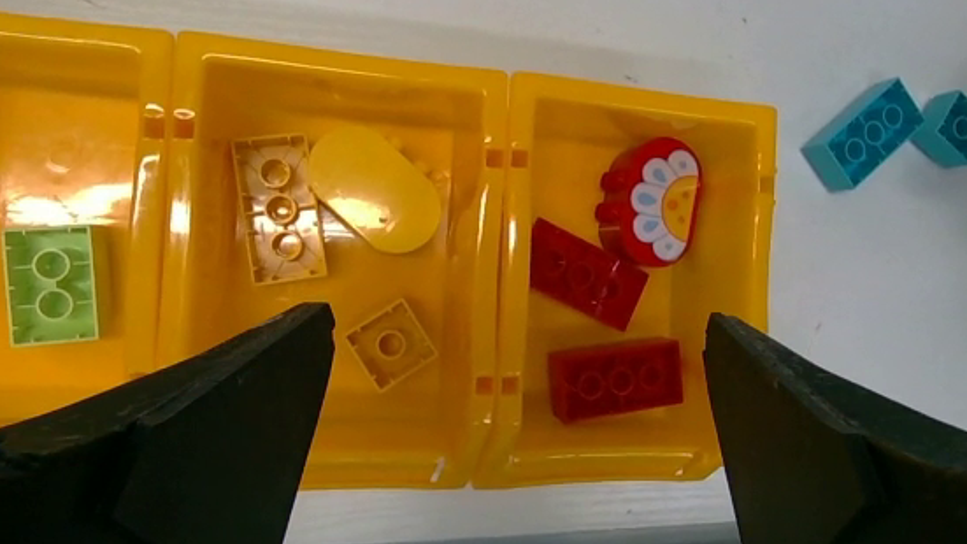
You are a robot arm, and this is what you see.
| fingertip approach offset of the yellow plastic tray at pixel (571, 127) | 16.1cm |
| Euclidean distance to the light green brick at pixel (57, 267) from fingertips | 23.0cm |
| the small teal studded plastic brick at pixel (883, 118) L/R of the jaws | Right |
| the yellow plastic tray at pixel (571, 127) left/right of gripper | Right |
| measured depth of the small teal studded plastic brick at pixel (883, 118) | 38.2cm |
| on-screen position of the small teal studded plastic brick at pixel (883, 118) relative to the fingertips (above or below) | Above |
